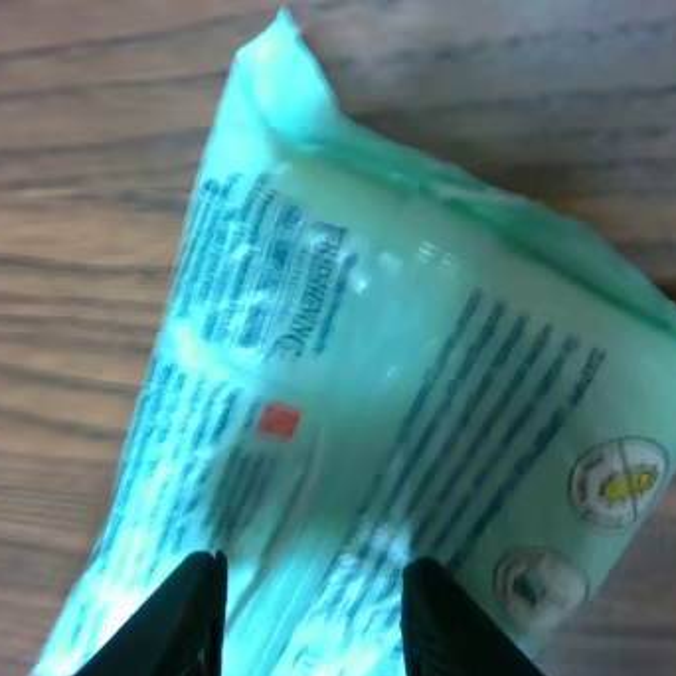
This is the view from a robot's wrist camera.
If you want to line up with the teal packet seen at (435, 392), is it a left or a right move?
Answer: Right.
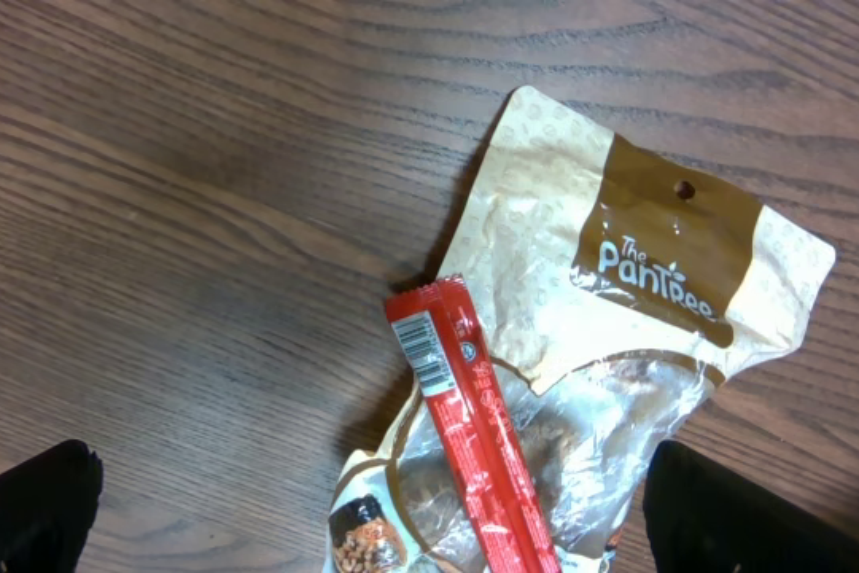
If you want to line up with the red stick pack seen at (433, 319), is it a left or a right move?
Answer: Right.
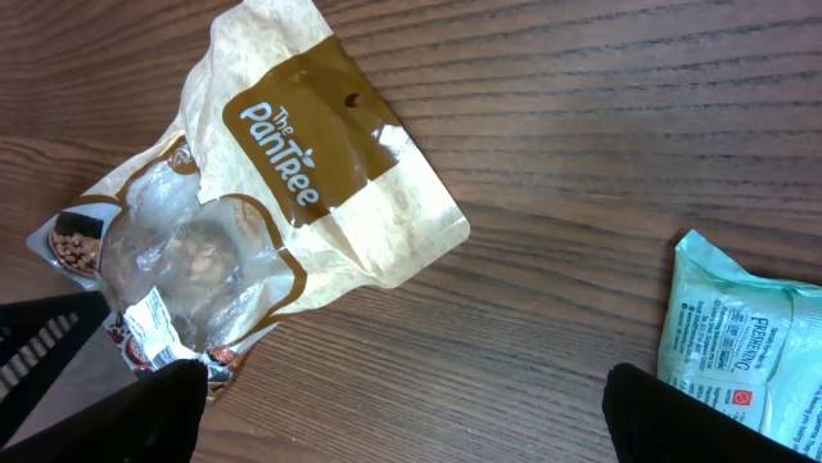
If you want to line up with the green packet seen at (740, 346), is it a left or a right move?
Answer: Right.
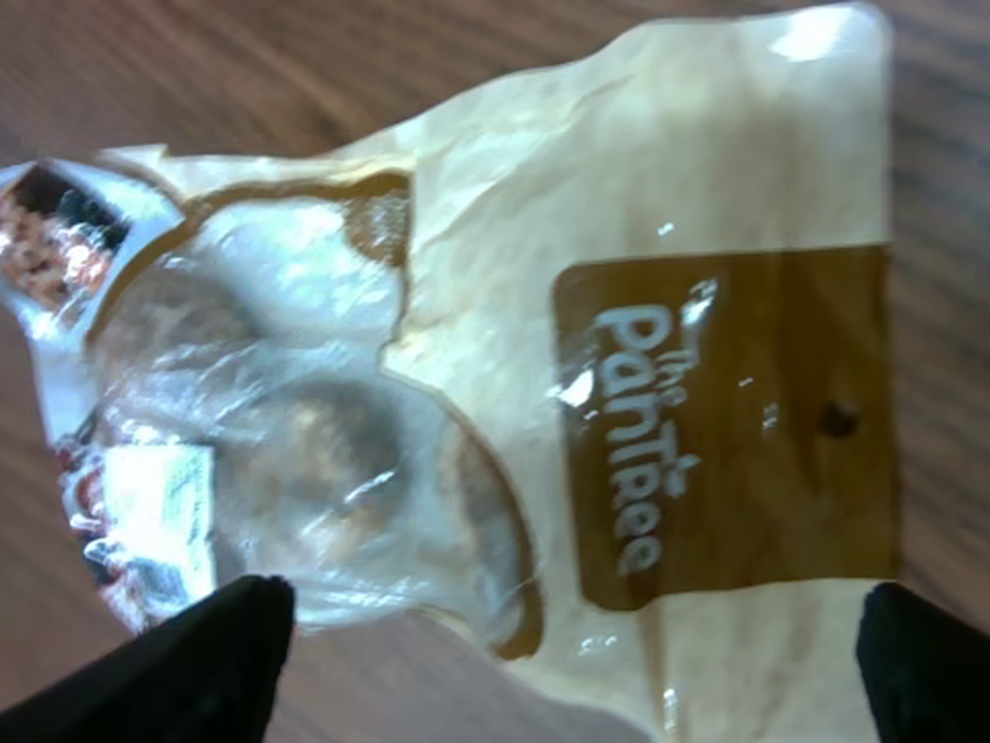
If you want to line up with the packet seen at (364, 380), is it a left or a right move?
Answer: Left.
